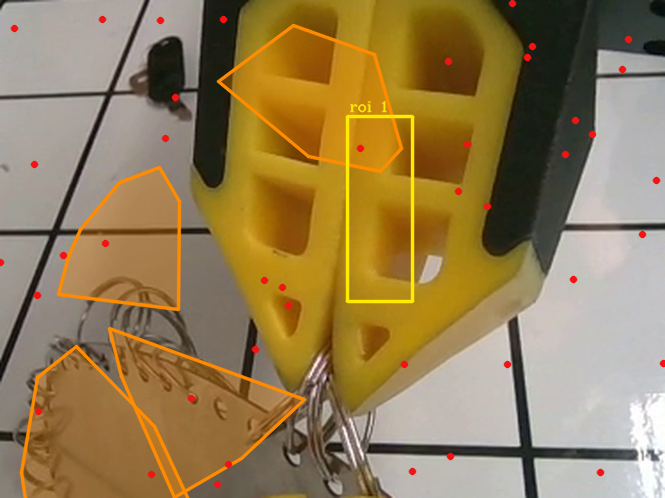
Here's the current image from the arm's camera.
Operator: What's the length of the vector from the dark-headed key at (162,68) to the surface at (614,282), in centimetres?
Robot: 24.9
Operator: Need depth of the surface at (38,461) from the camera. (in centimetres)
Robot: 24.4
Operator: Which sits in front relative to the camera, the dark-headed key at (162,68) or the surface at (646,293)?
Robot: surface at (646,293)
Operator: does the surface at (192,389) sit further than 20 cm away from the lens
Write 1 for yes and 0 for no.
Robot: 0
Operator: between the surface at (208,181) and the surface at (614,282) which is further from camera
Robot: surface at (614,282)
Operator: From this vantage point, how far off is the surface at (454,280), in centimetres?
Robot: 9.2
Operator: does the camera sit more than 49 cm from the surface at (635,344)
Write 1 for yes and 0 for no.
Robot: 0
